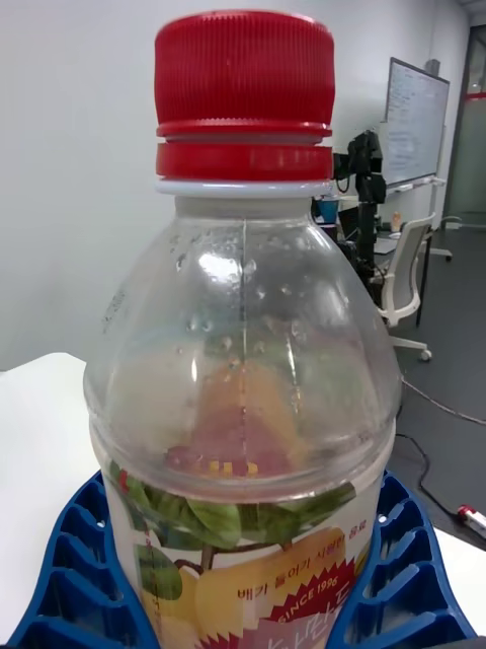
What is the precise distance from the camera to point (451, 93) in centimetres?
522.2

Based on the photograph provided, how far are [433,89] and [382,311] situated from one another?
8.881ft

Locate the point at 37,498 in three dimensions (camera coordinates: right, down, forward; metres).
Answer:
(-0.297, 0.252, 0.581)

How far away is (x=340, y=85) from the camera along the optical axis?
291.7 centimetres

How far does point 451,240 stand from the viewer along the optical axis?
5.504 m

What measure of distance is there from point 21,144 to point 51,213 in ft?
0.777

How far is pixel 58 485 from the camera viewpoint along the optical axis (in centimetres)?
60.4

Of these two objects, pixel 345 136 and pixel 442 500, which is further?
pixel 345 136

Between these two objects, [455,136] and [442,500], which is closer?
[442,500]

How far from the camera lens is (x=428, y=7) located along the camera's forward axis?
3.975 meters

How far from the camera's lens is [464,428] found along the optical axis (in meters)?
1.911

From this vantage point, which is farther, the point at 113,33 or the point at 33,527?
the point at 113,33

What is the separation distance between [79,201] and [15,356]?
62.9 cm

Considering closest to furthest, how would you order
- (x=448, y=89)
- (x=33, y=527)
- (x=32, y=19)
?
(x=33, y=527) → (x=32, y=19) → (x=448, y=89)

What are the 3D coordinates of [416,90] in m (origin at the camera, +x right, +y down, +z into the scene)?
(1.489, -1.983, 3.285)

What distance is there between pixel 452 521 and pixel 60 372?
143.9cm

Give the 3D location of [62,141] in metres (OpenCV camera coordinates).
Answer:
(-0.636, -0.670, 1.417)

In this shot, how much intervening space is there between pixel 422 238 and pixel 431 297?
1.484 meters

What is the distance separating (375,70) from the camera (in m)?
3.299

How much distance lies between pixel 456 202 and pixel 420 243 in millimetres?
4764

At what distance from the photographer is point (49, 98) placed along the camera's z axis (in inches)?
53.30

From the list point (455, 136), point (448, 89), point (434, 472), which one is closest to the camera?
point (434, 472)

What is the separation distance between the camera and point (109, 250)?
1.667m
